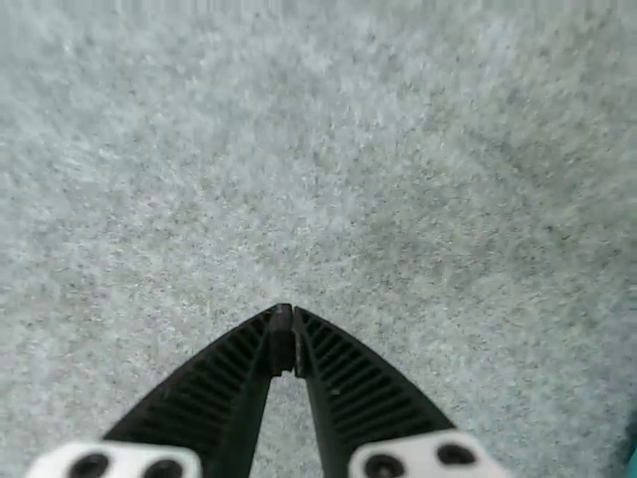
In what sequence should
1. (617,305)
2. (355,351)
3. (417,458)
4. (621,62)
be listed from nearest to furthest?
(417,458)
(355,351)
(621,62)
(617,305)

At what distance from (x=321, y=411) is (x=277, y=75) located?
0.337 feet

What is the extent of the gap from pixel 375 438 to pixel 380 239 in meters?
0.090

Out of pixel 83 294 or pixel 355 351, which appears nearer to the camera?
pixel 355 351

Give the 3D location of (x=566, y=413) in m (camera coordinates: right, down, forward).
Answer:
(0.105, 0.072, 0.183)

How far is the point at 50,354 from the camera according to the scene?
0.180 meters

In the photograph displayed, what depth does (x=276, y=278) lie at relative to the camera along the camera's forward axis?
0.167 metres

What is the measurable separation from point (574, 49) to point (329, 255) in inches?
4.01

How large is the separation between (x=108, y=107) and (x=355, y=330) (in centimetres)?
11.7

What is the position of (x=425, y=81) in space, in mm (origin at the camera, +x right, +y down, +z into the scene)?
(37, -49, 145)

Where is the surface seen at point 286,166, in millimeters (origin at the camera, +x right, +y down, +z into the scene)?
(-7, -23, 154)

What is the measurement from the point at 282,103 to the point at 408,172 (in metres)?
0.048

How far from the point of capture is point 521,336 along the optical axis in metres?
0.172

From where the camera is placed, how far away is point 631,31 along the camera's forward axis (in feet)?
0.454

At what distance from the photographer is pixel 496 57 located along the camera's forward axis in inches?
5.59

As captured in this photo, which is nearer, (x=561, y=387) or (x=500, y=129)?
(x=500, y=129)

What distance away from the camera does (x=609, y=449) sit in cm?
18.9

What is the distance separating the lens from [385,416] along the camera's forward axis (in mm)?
85

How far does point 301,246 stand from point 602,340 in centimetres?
12.0

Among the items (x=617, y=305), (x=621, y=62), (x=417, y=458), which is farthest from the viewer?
(x=617, y=305)

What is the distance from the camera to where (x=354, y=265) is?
16.5 centimetres

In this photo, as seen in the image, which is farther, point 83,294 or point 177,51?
point 83,294

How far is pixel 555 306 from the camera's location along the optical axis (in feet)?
0.551
